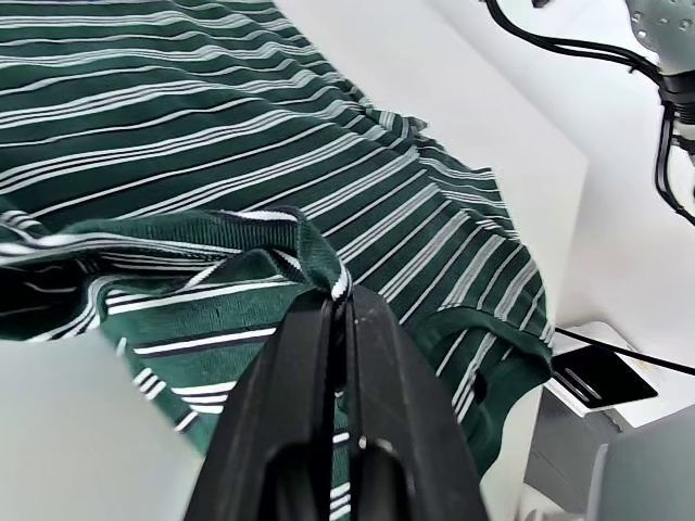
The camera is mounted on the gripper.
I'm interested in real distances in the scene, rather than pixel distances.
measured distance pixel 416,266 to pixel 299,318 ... 0.17 m
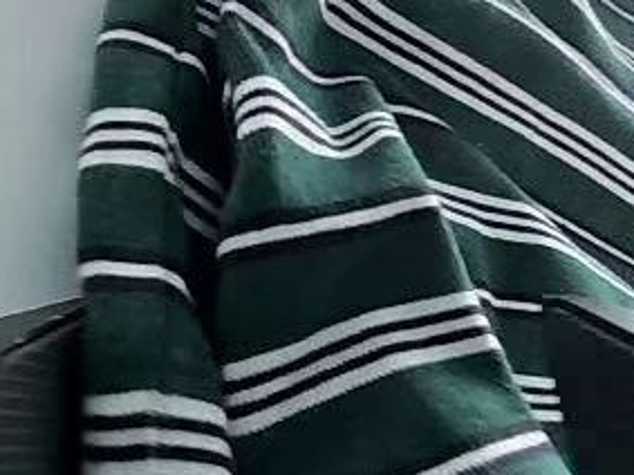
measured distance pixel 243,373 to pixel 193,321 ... 0.01 m
